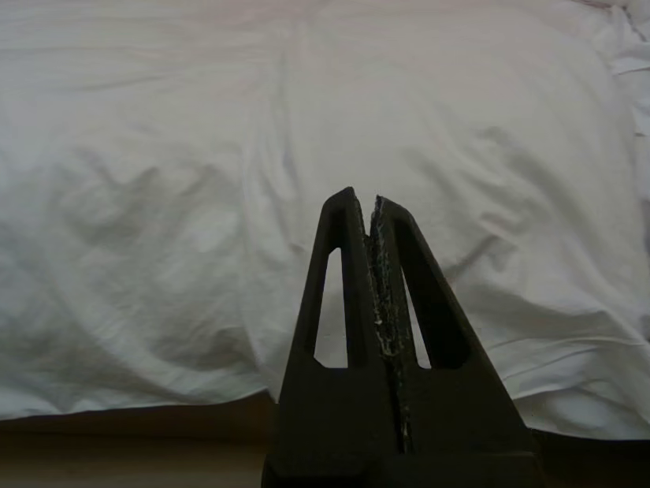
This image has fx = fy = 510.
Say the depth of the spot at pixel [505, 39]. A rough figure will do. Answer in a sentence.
Judging by eye, the spot at pixel [505, 39] is 562mm from the camera.
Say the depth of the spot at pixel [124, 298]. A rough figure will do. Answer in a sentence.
Judging by eye, the spot at pixel [124, 298] is 556mm from the camera.
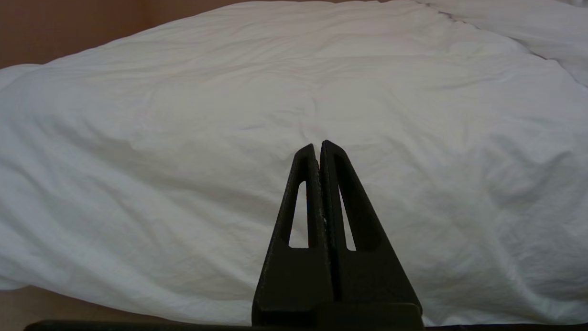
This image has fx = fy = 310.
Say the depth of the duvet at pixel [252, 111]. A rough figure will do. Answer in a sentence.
Judging by eye, the duvet at pixel [252, 111] is 494mm from the camera.
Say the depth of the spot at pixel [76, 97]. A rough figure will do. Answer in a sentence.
Judging by eye, the spot at pixel [76, 97] is 530mm from the camera.
